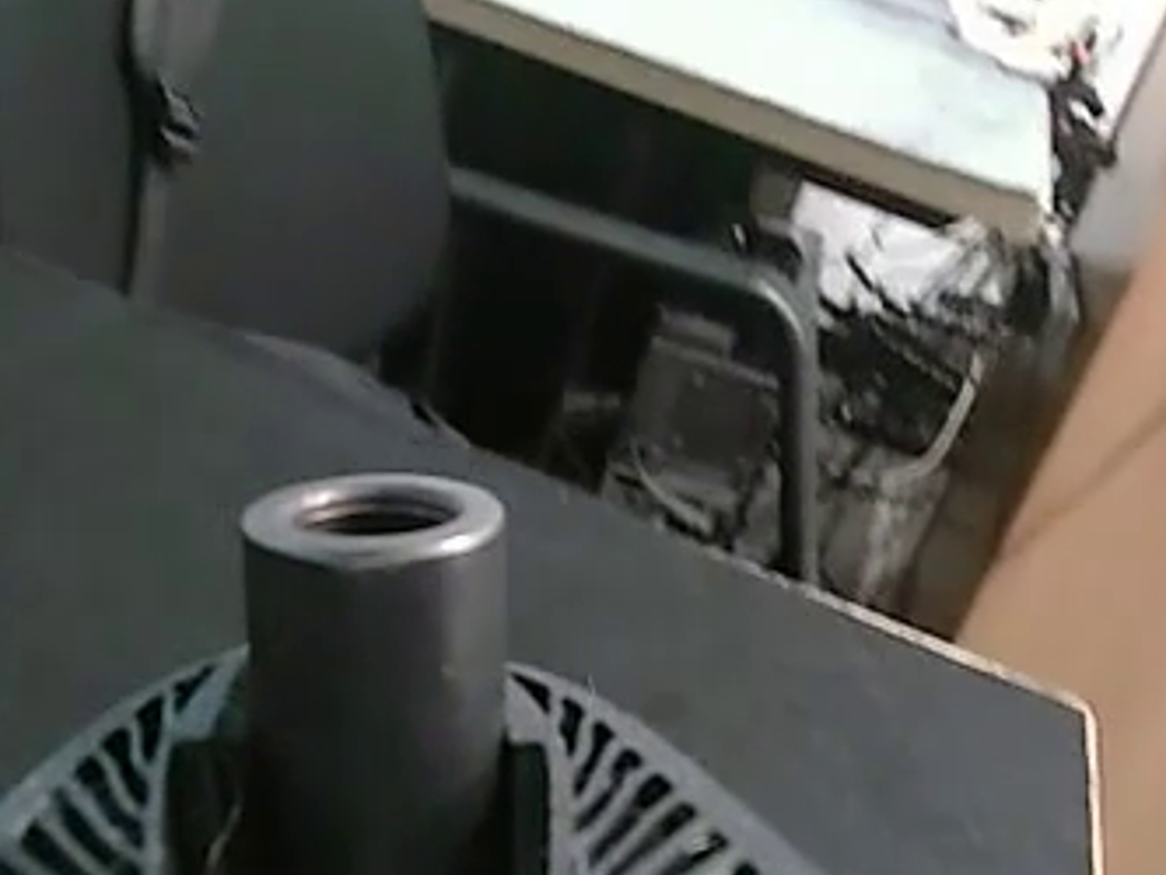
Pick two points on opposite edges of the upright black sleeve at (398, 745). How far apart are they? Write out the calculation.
Actual span ≈ 1.8 cm
Endpoints: (250, 745), (502, 745)
Span in pixels = 502 - 250 = 252 px
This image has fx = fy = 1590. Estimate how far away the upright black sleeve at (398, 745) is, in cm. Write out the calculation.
Distance from the camera = focal length * actual span / span in pixels = 1590 * 1.8 / 252 = 11.4 cm
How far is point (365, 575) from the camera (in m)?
0.108
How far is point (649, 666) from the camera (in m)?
0.372
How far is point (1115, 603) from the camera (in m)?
1.168
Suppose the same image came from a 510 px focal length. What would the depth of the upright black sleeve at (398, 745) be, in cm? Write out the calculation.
Distance from the camera = focal length * actual span / span in pixels = 510 * 1.8 / 252 = 3.6 cm
